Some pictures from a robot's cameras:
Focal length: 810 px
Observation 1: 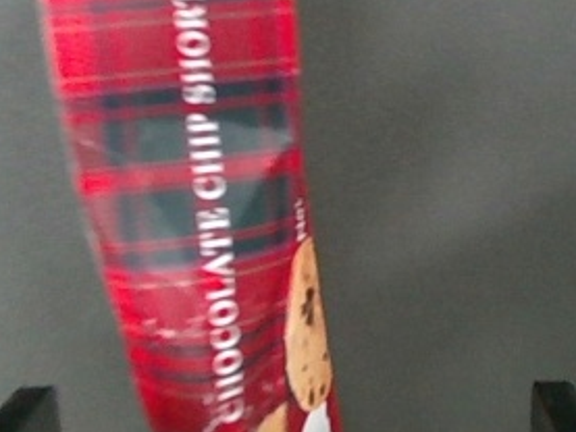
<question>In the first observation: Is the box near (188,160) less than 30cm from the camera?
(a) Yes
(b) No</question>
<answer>(a) Yes</answer>
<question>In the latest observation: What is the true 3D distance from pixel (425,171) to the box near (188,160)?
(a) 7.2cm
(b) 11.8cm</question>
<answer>(b) 11.8cm</answer>
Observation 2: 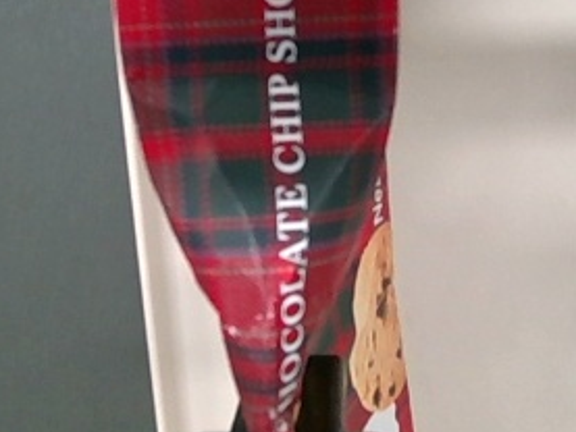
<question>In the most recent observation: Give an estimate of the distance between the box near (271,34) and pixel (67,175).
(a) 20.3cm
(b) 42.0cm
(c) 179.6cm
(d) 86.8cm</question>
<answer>(a) 20.3cm</answer>
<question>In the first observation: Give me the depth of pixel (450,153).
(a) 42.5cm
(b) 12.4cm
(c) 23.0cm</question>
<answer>(c) 23.0cm</answer>
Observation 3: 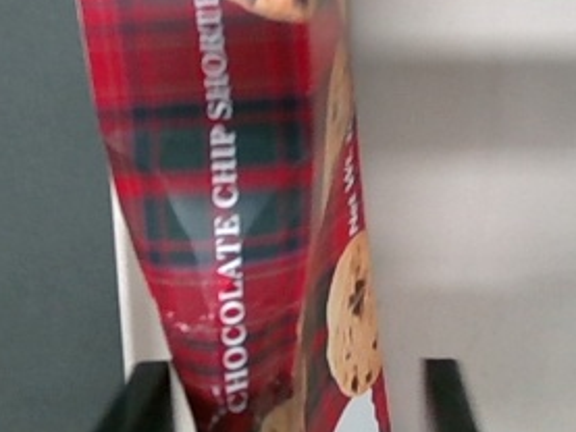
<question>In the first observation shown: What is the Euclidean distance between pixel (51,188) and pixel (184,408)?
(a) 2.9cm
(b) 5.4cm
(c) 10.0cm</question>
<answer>(c) 10.0cm</answer>
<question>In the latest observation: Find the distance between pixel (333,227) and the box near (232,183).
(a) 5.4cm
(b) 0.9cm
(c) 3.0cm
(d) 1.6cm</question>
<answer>(a) 5.4cm</answer>
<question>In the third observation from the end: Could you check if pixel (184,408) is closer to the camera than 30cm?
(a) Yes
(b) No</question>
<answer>(a) Yes</answer>
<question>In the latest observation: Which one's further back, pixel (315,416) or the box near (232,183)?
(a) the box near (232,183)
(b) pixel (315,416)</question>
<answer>(b) pixel (315,416)</answer>
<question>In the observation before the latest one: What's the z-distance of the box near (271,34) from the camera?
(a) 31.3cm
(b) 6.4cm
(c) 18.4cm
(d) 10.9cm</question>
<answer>(d) 10.9cm</answer>
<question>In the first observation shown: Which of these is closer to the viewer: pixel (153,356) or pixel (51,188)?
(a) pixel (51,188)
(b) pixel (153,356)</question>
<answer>(b) pixel (153,356)</answer>
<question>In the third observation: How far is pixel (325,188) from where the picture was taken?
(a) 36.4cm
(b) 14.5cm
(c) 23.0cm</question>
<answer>(b) 14.5cm</answer>
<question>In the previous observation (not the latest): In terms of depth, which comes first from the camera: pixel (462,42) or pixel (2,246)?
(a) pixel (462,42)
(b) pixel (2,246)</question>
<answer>(a) pixel (462,42)</answer>
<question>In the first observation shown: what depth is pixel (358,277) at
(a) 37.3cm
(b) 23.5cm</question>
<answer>(b) 23.5cm</answer>
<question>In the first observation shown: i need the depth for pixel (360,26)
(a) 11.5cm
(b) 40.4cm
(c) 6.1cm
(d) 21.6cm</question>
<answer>(d) 21.6cm</answer>
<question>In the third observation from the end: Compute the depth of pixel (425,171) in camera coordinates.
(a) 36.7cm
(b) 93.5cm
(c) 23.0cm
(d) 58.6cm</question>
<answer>(c) 23.0cm</answer>
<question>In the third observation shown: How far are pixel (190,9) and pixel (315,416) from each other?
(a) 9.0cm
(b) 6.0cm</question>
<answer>(a) 9.0cm</answer>
